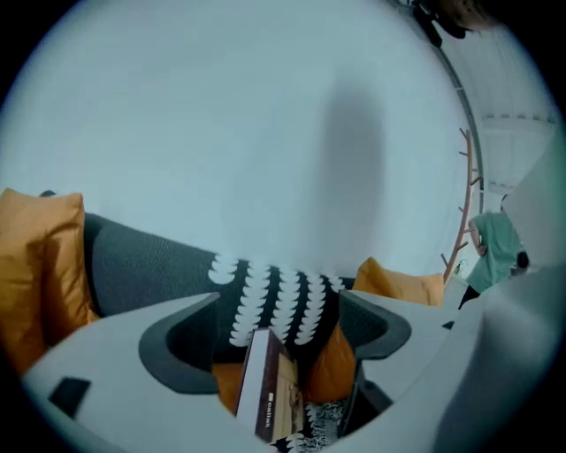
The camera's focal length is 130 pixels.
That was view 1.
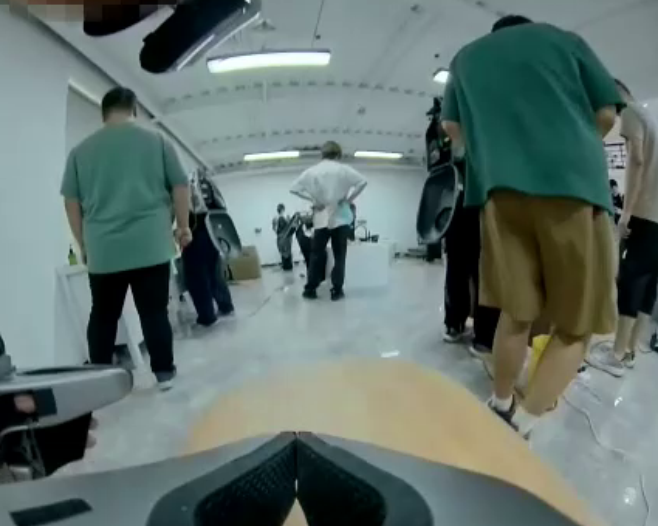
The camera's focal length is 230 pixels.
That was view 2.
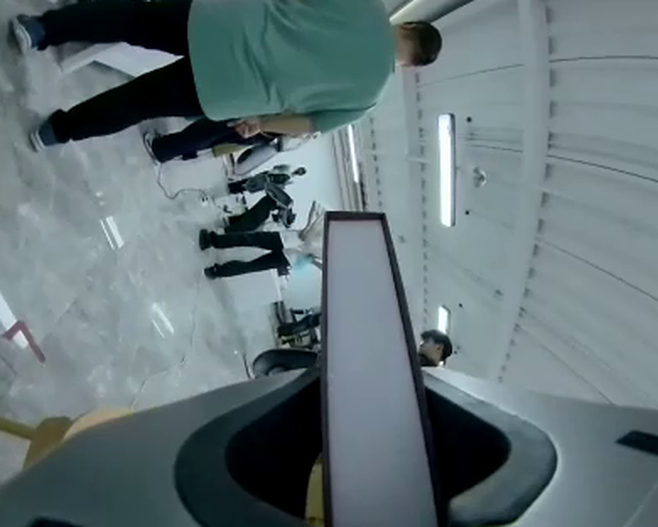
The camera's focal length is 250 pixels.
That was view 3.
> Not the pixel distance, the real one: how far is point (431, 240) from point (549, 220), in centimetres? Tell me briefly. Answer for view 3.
Roughly 212.9 cm.
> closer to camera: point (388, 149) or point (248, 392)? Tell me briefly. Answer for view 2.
Looks like point (248, 392).
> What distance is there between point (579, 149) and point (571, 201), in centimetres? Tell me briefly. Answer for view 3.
Roughly 41.8 cm.
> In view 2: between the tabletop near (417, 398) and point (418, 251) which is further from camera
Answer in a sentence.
Point (418, 251) sits farther back.
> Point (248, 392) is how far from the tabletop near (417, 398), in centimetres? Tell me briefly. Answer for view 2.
roughly 32.1 cm
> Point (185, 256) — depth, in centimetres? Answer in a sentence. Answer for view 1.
Point (185, 256) sits about 19.7 cm away.
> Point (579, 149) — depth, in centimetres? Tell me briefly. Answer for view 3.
Roughly 122.6 cm.
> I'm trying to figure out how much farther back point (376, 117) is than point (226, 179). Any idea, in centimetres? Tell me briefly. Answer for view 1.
Approximately 4.1 cm.
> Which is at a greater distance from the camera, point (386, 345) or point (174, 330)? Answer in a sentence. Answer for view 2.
That would be point (174, 330).
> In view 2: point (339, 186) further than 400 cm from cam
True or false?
False
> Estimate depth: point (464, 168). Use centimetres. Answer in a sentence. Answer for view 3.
Point (464, 168) sits about 255.7 cm away.
